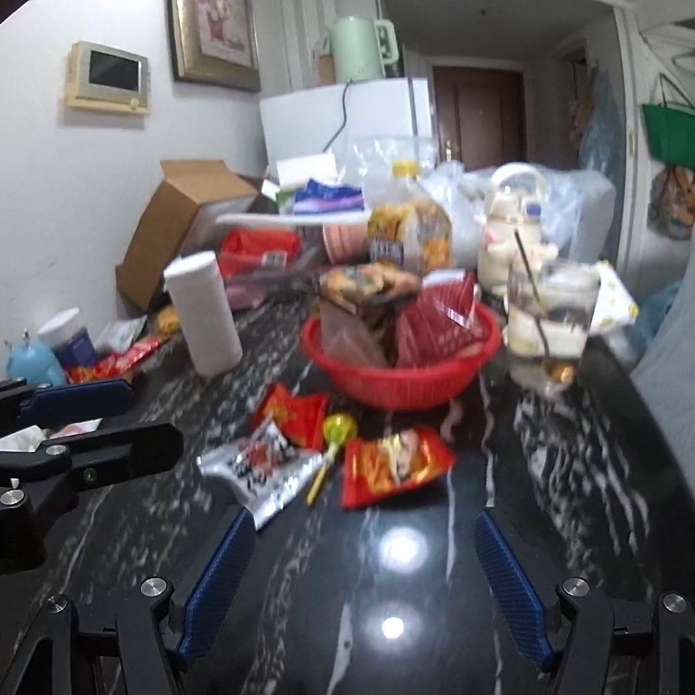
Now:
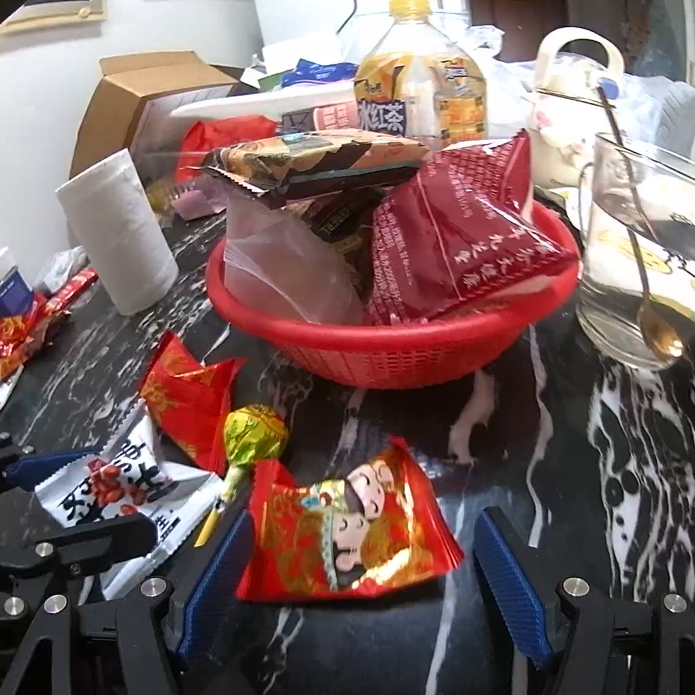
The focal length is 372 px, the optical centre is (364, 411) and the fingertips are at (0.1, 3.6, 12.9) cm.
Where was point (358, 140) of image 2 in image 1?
[388, 280]
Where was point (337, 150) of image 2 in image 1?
[380, 287]
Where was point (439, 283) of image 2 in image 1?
[430, 352]
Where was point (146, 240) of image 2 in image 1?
[227, 323]
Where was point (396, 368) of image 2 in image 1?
[413, 394]
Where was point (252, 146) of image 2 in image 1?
[331, 277]
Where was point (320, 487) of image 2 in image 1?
[387, 440]
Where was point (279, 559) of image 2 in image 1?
[369, 477]
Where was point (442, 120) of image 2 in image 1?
[425, 253]
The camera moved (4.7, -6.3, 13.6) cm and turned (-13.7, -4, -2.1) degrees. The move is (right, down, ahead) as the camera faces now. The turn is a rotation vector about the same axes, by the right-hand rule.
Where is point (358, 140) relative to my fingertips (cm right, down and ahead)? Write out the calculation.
In image 1: (388, 280)
Lens distortion: significant, but it mostly cancels in the depth
With the camera's turn undone = (388, 280) rotated by (13.7, 4, 2.1) degrees = (426, 169)
Disparity in x = 426 - 358 = 68 px
Pixels from centre = 426 - 364 = 62 px
Depth = (focal length × move right - pixels from centre × move ahead) / disparity = (372 × 4.7 - 62 × 13.6) / 68 = (1748.4 - 843.2) / 68 = 905.2 / 68 = 13.3 cm
Right of the camera ≈ -0.3 cm
Down from the camera ≈ -12.0 cm
Offset = (right, down, depth) - fingertips = (-0.3, -12.0, 13.3) - (0.1, 3.6, 12.9) = (-0.4, -15.6, 0.4) cm
Between the fingers? no
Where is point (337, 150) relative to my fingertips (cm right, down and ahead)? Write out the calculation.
In image 1: (380, 287)
Lens distortion: too large to triangulate
Estimated depth ≈ 11.7 cm
Right of the camera ≈ -1.1 cm
Down from the camera ≈ -10.0 cm
Offset = (right, down, depth) - fingertips = (-1.1, -10.0, 11.7) - (0.1, 3.6, 12.9) = (-1.2, -13.6, -1.2) cm
Between the fingers? no
